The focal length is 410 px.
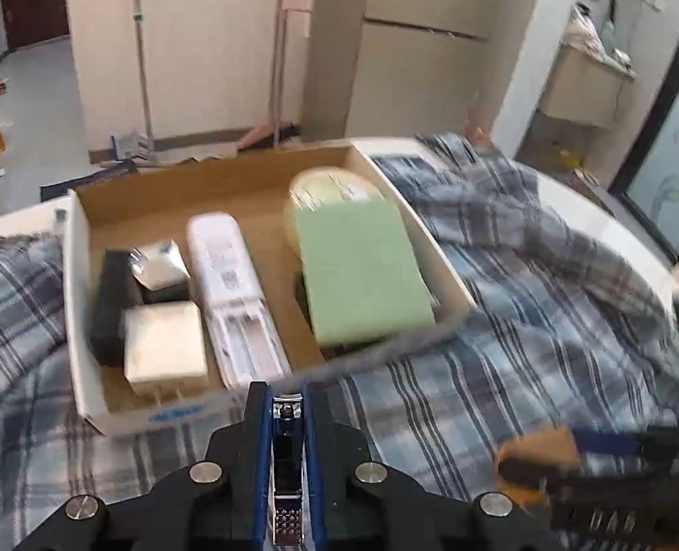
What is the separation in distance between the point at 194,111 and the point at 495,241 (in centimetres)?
152.9

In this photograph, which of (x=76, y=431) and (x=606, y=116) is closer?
(x=76, y=431)

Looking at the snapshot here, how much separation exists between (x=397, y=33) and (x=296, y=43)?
52.4 cm

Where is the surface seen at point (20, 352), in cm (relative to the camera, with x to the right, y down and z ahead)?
(-20.2, 4.9, 19.8)

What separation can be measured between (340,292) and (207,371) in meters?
0.09

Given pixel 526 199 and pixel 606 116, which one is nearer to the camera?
pixel 526 199

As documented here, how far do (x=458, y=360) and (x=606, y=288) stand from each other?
0.20 m

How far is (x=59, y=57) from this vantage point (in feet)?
7.89

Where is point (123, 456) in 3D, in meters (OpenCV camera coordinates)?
(-0.117, 0.100, 0.184)

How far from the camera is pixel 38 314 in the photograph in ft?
0.72

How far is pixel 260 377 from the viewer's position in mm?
226

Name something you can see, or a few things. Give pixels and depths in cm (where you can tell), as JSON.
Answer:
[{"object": "cardboard box", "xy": [82, 306], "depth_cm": 21.3}, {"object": "white remote", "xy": [234, 299], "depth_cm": 24.9}, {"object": "round tin", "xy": [333, 187], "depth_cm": 28.9}, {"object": "white charger", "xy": [165, 348], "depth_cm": 21.1}, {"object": "small metal nail clipper", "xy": [288, 477]}]

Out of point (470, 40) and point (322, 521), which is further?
point (470, 40)

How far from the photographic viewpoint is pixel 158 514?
0.195ft

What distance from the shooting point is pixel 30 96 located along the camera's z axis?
1907mm

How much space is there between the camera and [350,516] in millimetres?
69

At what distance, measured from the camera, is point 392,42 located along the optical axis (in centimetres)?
115.0

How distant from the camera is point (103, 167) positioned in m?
1.48
